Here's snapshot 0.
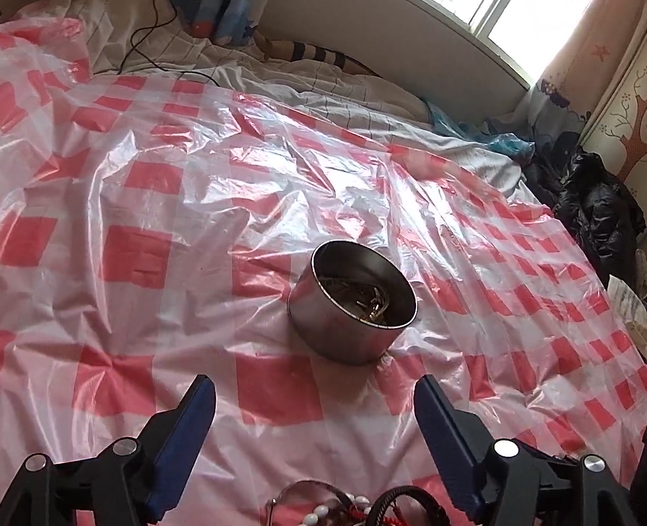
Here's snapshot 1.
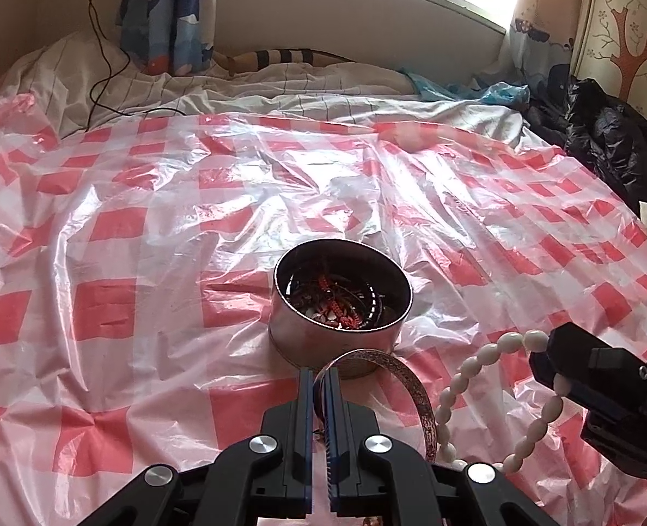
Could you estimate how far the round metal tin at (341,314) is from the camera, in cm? 24.2
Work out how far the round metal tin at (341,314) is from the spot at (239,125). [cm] 45.4
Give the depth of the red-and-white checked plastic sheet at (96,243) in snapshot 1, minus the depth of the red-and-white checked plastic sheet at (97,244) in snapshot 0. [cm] 4.0
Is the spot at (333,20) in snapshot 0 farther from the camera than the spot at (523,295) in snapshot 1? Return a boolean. true
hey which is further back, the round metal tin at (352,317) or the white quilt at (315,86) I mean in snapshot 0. white quilt
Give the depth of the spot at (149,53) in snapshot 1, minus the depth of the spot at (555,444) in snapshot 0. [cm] 38.4
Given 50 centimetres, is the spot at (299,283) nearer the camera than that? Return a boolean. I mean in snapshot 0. true
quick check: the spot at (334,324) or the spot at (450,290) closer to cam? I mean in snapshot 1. spot at (334,324)
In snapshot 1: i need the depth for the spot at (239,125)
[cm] 55.6
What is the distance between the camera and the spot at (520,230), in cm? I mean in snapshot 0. 74.6
